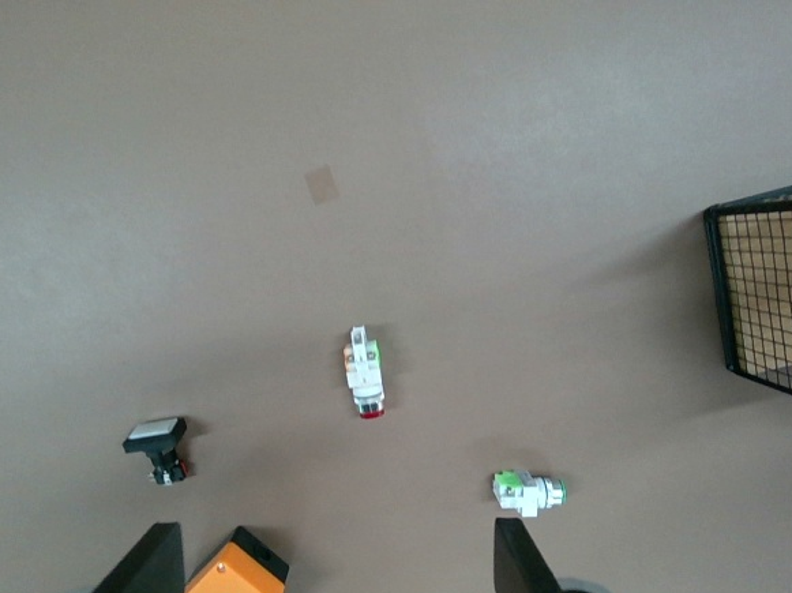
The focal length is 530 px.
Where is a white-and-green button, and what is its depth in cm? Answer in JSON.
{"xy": [525, 488], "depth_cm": 49.0}
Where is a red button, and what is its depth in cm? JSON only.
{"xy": [367, 372], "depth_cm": 46.9}
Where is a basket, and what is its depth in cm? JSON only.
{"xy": [758, 299], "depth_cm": 44.8}
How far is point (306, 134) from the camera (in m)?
0.466
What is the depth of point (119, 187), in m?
0.476
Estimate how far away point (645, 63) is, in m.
0.452
